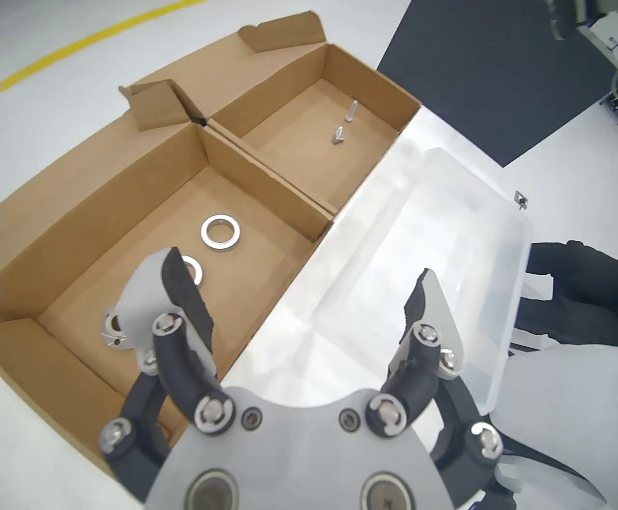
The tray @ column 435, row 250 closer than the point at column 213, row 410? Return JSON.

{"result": false}

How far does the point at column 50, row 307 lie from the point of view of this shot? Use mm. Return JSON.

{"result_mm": 245}

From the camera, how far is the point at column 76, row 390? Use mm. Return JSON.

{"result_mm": 197}

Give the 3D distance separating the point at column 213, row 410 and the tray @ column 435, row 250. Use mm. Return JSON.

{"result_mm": 423}

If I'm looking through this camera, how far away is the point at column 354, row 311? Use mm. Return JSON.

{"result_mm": 323}

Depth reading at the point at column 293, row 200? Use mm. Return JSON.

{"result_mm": 299}

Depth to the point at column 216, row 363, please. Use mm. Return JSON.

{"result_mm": 262}

